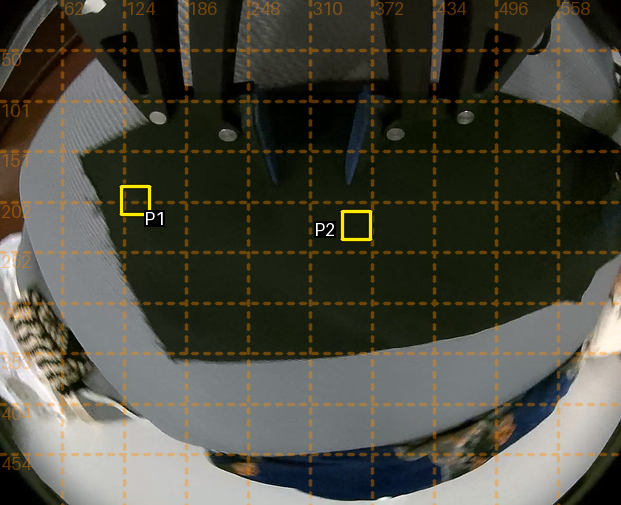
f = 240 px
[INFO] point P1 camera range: 14.1 centimeters
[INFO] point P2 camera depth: 15.0 centimeters
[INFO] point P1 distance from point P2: 16.0 centimeters
